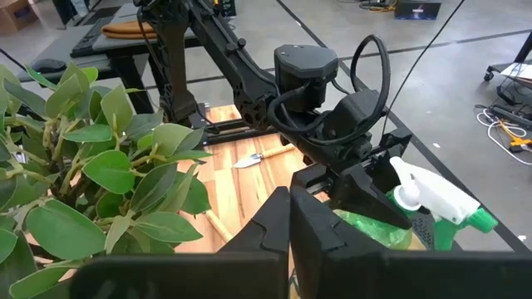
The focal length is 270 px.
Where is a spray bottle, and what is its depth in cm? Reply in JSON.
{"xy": [426, 190], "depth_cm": 23.7}
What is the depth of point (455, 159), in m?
1.787
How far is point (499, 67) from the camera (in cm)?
236.4
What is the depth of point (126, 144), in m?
0.176
